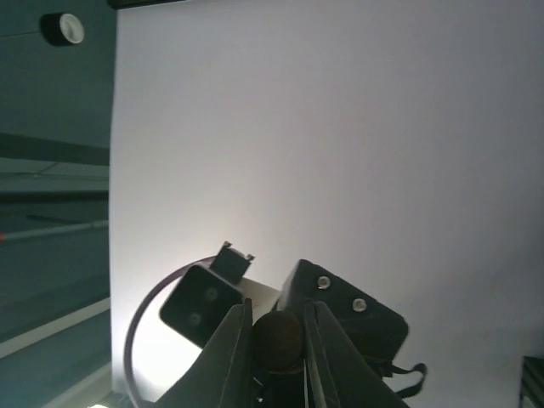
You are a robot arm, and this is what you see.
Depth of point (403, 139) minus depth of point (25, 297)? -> -156.4 cm.
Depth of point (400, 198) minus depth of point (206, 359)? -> 59.7 cm.
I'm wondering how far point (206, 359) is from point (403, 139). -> 67.1 cm.
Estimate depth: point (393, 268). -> 67.0 cm.
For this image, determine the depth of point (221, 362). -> 6.1 cm.
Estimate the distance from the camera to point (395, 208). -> 66.3 cm.
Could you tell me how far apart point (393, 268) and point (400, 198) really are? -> 14.1 cm.
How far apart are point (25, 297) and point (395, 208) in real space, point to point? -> 252.2 cm.
